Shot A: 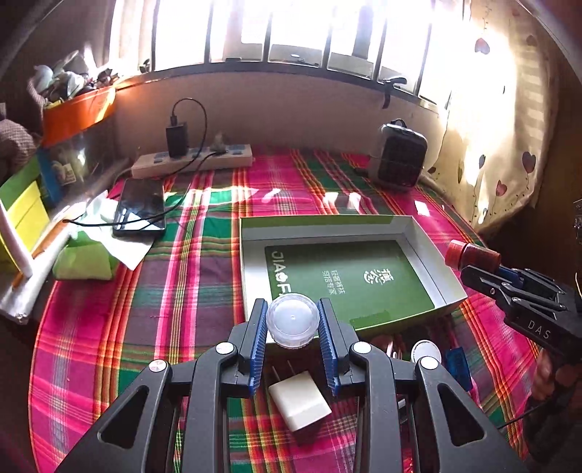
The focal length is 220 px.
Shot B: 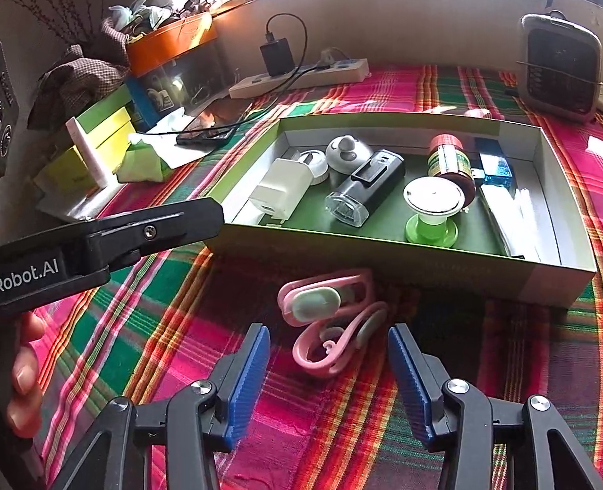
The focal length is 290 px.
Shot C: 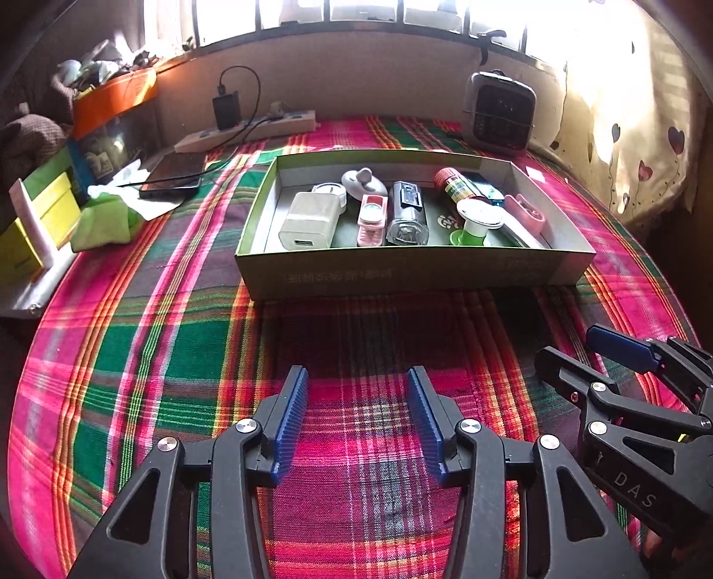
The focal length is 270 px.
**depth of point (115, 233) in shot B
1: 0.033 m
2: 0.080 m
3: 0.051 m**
2

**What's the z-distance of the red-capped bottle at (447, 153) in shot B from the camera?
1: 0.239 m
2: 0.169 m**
2

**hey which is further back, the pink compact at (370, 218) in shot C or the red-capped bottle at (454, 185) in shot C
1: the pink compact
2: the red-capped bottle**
2

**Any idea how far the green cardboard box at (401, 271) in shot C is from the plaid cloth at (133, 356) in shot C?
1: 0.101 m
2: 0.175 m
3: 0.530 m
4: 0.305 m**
2

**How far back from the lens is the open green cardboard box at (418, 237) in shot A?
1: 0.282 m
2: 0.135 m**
1

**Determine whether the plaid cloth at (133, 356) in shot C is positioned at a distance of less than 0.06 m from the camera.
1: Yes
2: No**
2

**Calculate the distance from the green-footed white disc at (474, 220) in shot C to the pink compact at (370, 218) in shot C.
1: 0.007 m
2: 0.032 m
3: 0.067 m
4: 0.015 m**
3

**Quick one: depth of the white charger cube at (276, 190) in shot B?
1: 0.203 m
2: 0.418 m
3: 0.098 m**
1

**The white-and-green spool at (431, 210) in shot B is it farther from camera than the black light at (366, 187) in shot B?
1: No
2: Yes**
1

